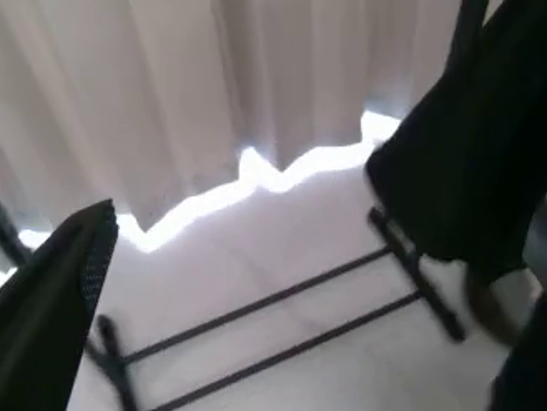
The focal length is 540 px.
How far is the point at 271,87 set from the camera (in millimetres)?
1216

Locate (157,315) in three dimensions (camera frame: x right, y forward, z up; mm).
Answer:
(-255, 1176, -243)

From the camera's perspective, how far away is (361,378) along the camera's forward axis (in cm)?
108.3

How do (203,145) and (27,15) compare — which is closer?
(27,15)

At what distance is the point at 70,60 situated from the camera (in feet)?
3.241

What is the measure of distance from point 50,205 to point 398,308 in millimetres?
805

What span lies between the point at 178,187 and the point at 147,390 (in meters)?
0.474

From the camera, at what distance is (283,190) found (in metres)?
1.370

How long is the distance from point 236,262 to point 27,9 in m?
0.658

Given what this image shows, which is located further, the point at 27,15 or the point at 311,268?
the point at 311,268

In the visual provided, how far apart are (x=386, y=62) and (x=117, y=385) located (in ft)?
3.175

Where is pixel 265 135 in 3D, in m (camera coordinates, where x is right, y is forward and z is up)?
(-0.019, 1.307, 0.165)

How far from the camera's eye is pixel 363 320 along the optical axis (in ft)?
3.825

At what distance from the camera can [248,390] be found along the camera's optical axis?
3.520 ft

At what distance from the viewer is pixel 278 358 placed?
1116 millimetres

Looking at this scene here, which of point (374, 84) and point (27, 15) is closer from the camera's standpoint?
point (27, 15)

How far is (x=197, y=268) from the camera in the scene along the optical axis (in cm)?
124.3

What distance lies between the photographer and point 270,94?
1.225 meters

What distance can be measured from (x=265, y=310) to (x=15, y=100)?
2.132ft

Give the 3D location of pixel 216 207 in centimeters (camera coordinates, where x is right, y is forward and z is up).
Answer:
(-13.9, 133.8, -0.6)

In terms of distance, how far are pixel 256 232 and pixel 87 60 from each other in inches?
21.17
